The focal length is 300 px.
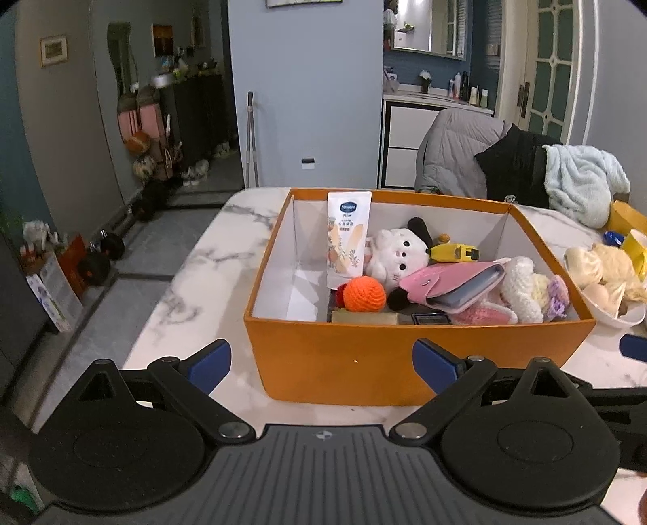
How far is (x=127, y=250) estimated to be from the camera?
1.75m

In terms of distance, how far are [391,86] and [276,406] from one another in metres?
2.15

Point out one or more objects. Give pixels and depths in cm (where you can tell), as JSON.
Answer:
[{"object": "white plush toy", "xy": [394, 253], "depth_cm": 34.0}, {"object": "orange yarn ball", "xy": [364, 294], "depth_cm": 28.5}, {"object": "pink wallet", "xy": [453, 283], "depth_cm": 25.1}, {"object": "white lotion tube", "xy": [349, 238], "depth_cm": 33.4}, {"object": "yellow tape measure", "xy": [453, 253], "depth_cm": 31.0}, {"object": "orange box", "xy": [404, 360]}]

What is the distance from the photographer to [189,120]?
2.48 m

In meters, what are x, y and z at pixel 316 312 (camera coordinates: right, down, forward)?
(-0.009, 0.048, 0.356)

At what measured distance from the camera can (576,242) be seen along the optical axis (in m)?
0.49

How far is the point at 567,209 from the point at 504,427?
31.66 inches

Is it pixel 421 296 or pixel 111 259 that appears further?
pixel 111 259

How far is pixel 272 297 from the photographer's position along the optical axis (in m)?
0.28

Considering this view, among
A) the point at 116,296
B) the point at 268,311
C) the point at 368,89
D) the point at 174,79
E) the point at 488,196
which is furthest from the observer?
the point at 174,79

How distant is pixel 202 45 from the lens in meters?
2.84

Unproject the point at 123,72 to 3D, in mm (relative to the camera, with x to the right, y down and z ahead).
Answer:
(-1720, -1720, 1733)

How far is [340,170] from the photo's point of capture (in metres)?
1.94

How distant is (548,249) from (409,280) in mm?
167

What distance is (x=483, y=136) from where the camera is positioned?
83.2 cm

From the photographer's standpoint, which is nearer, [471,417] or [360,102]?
[471,417]

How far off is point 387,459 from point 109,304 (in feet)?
5.87

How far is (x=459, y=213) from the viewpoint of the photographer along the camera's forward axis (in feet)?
1.17
